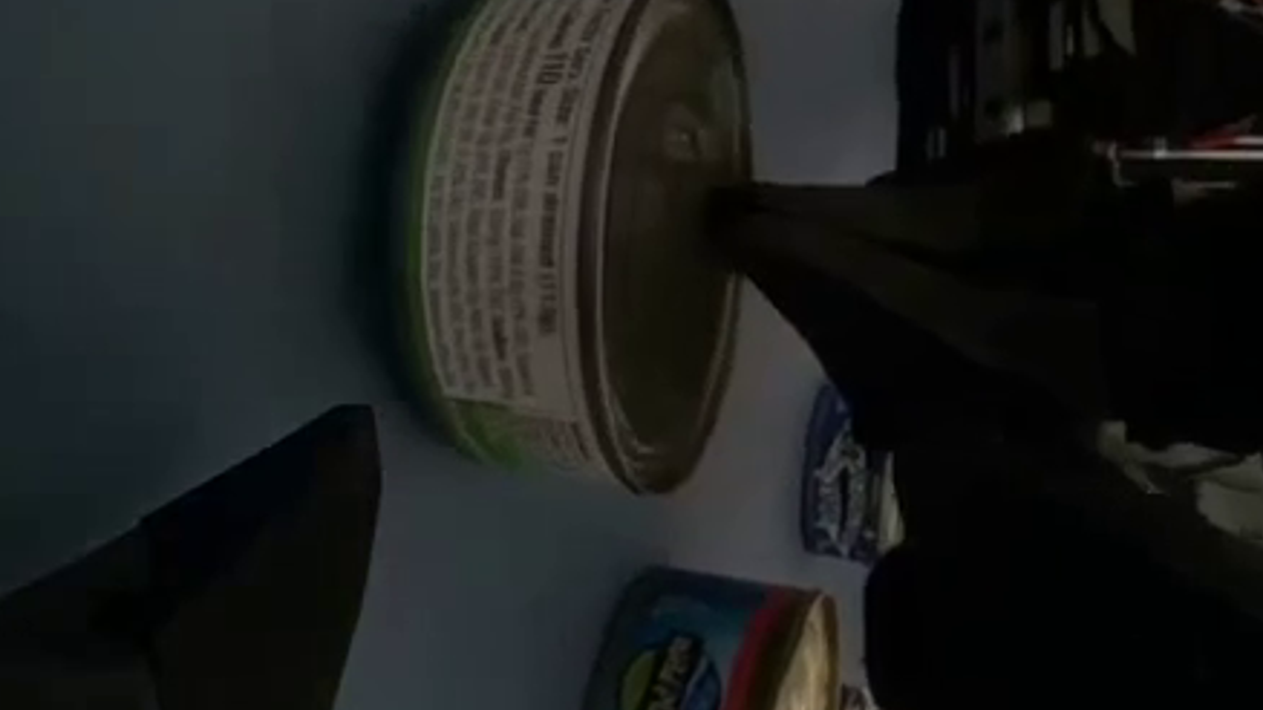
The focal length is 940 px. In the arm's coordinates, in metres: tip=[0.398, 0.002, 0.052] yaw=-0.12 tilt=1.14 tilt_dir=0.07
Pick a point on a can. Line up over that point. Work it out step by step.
Can: at (569, 290)
Where the gripper would land: (289, 390)
Offset right in the picture ≈ 0.022 m
Offset up in the picture ≈ 0.014 m
Picture right, in the arm's axes = (cos(yaw), sin(yaw)) = (cos(-0.12), sin(-0.12)) = (0.993, -0.120)
Picture up, in the arm's axes = (-sin(yaw), cos(yaw)) = (0.120, 0.993)
Move = offset right × picture right + offset up × picture up = 0.022 × (0.993, -0.120) + 0.014 × (0.120, 0.993) = (0.024, 0.011) m
New position = tip + move = (0.398, 0.002) + (0.024, 0.011) = (0.422, 0.013) m
Distance to move = √(0.024² + 0.011²) = 0.026 m
Lined up to begin with (within 0.02 m)? 0.026 ≥ 0.02, so no
